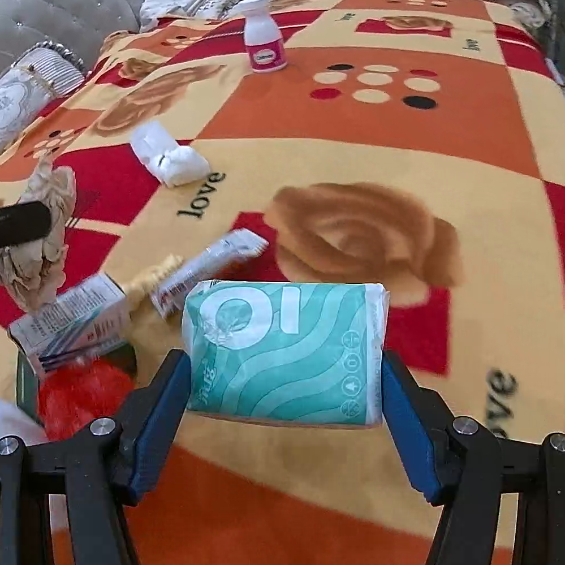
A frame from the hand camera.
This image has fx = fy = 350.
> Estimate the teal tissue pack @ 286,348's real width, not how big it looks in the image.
Around 0.061 meters.
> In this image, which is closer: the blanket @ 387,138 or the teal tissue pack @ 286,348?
The teal tissue pack.
